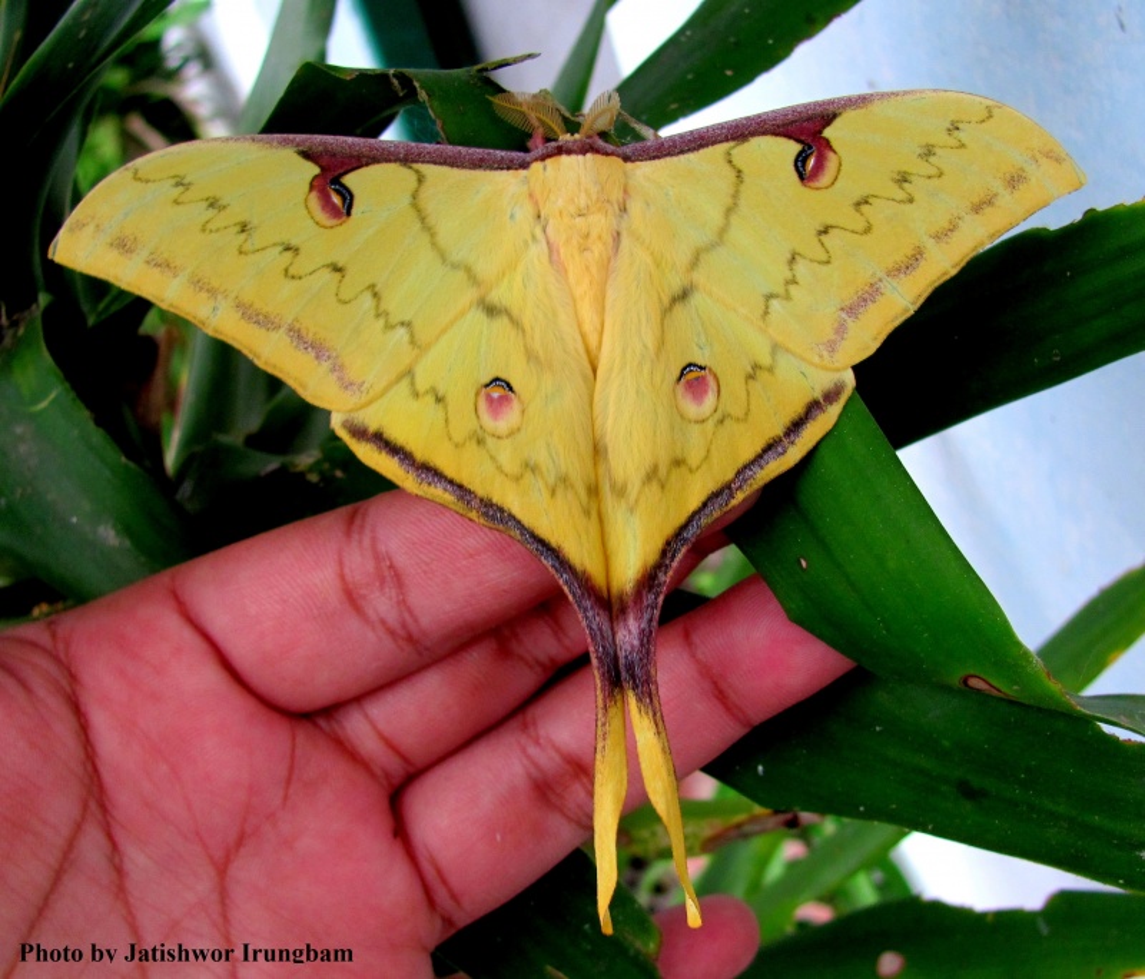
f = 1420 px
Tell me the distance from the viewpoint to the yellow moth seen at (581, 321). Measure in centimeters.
18.3 centimeters
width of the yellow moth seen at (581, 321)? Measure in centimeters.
12.6 centimeters
